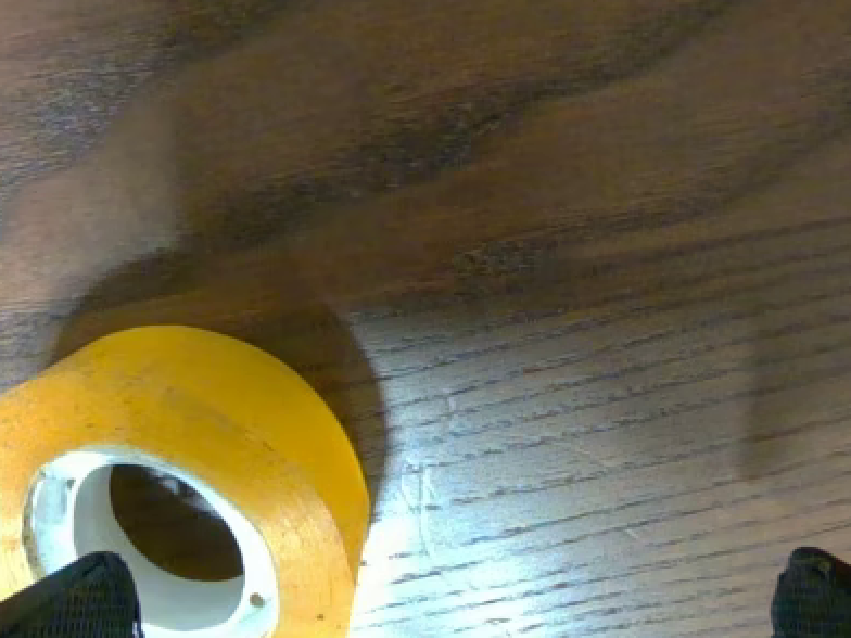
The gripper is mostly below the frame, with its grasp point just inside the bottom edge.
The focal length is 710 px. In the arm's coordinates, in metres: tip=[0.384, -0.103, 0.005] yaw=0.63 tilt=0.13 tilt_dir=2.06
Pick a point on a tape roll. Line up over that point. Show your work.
Tape roll: pixel (176, 400)
Where the gripper would land: (445, 539)
Gap right in the picture ≈ -0.031 m
Gap up in the picture ≈ 0.032 m
Picture right, in the arm's axes = (cos(yaw), sin(yaw)) = (cos(0.63), sin(0.63)) = (0.808, 0.589)
Picture up, in the arm's axes = (-sin(yaw), cos(yaw)) = (-0.589, 0.808)
Move = gap right × picture right + gap up × picture up = -0.031 × (0.808, 0.589) + 0.032 × (-0.589, 0.808) = (-0.044, 0.008) m
Target = tip + move = (0.384, -0.103) + (-0.044, 0.008) = (0.340, -0.095) m
Length of the move = √((-0.044)² + 0.008²) = 0.045 m
Already lined up (within 0.02 m)? 0.045 ≥ 0.02, so no
